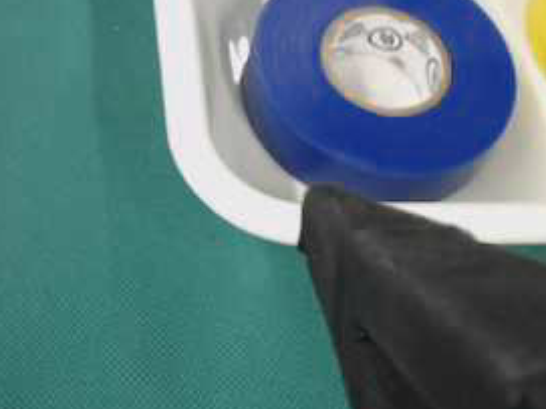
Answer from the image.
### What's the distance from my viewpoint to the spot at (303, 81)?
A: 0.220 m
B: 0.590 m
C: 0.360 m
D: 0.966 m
C

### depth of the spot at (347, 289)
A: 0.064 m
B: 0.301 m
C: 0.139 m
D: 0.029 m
C

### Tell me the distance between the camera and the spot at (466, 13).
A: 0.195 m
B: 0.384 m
B

